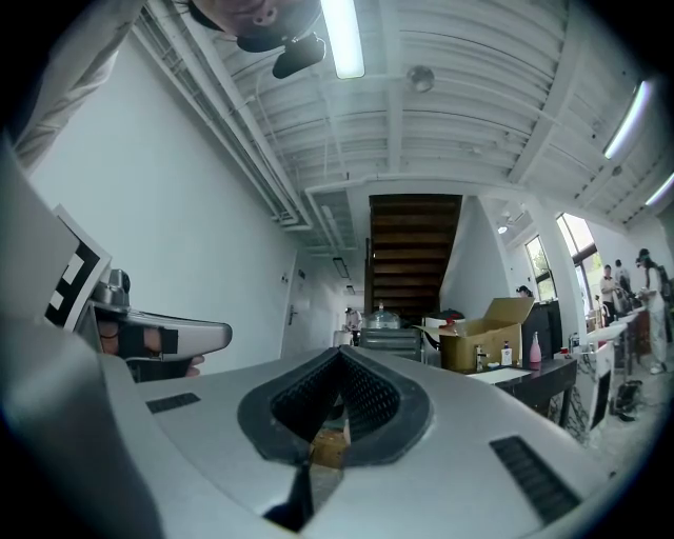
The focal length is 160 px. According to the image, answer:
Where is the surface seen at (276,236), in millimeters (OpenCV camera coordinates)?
(-873, -475, 2164)

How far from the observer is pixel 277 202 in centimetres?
196.7

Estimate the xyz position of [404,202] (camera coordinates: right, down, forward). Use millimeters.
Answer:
(840, -838, 1820)

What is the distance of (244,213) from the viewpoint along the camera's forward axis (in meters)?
1.559

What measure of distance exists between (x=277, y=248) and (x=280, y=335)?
1.266 m

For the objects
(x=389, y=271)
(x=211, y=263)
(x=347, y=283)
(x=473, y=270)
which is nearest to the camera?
(x=211, y=263)

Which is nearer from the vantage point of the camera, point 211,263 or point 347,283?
point 211,263

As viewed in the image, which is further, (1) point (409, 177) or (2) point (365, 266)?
(2) point (365, 266)

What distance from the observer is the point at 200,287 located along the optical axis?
3.506ft

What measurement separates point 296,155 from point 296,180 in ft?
1.119

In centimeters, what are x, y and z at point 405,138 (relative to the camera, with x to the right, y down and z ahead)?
(68.7, -132.1, 126.2)

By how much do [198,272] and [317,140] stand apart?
1.635m

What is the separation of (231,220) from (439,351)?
8.665 feet

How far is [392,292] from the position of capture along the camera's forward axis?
2.742 m

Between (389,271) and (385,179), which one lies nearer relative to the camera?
(385,179)

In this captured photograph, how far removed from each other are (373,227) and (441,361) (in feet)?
5.734

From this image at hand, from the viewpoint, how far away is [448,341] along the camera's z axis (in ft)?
3.537

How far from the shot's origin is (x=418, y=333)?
3.762 ft

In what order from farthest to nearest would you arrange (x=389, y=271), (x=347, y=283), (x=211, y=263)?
(x=347, y=283)
(x=389, y=271)
(x=211, y=263)

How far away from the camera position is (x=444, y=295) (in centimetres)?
244.8

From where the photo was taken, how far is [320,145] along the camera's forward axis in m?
1.390

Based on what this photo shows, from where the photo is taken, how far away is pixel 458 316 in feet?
4.898

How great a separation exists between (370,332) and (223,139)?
84.21 inches
